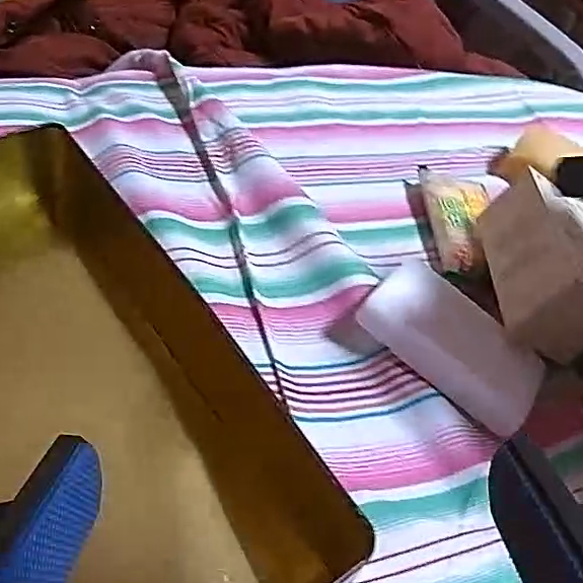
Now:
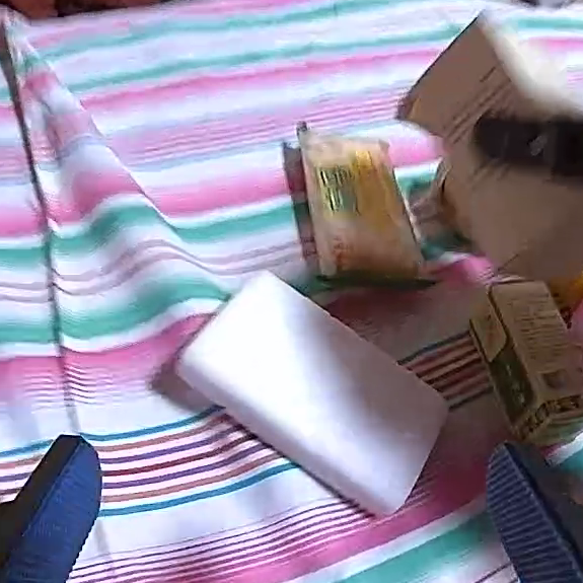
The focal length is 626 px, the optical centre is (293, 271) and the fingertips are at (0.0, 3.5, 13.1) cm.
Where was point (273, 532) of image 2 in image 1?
[424, 443]
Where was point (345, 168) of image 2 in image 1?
[459, 200]
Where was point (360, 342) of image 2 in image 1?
[484, 314]
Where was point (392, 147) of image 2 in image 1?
[489, 190]
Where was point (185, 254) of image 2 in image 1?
[346, 245]
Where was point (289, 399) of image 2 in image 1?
[439, 346]
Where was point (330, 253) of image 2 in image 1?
[453, 257]
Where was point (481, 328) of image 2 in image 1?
[567, 308]
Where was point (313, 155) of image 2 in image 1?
[434, 188]
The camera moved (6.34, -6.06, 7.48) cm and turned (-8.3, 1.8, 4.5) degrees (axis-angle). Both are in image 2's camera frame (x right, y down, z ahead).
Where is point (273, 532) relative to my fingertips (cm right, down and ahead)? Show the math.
Same point in image 1: (424, 443)
Lens distortion: large, but it has little effect on this depth
With the camera's turn undone = (424, 443) rotated by (8.3, -1.8, -4.5) degrees = (409, 338)
Parallax in y = 338 - 532 = -194 px
Pixels from centre = 338 - 271 = 67 px
Depth = (focal length * move down - pixels from centre * move ahead) / parallax = (626 * (-6.06) - 67 * 7.48) / (-194) = (-3793.56 - 501.16) / (-194) = -4294.72 / (-194) = 22.1 cm
Right of the camera: about -0.8 cm
Down from the camera: about 9.8 cm
Offset = (right, down, depth) - fingertips = (-0.8, 9.8, 22.1) - (0.0, 3.5, 13.1) = (-0.8, 6.3, 9.0) cm
Between the fingers? no
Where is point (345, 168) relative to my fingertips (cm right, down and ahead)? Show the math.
Same point in image 1: (459, 200)
Lens distortion: small
With the camera's turn undone = (459, 200) rotated by (8.3, -1.8, -4.5) degrees = (433, 94)
Parallax in x = 433 - 345 = 88 px
Pixels from centre = 433 - 293 = 140 px
Depth = (focal length * move right - pixels from centre * move ahead) / parallax = (626 * 6.34 - 140 * 7.48) / 88 = (3968.84 - 1047.2) / 88 = 2921.64 / 88 = 33.2 cm
Right of the camera = (x - centre x) * depth / focal length = (345 - 293) * 33.2 / 626 = 2.8 cm
Down from the camera = (y - centre y) * depth / focal length = (168 - 271) * 33.2 / 626 = -5.5 cm
Offset = (right, down, depth) - fingertips = (2.8, -5.5, 33.2) - (0.0, 3.5, 13.1) = (2.8, -9.0, 20.1) cm
Between the fingers? no
